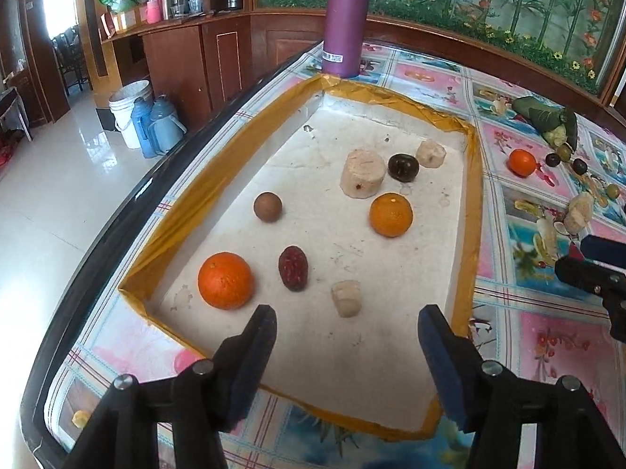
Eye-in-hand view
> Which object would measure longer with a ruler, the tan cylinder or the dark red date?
The tan cylinder
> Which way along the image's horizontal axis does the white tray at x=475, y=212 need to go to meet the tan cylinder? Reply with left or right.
Left
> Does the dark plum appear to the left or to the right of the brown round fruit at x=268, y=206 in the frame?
Right
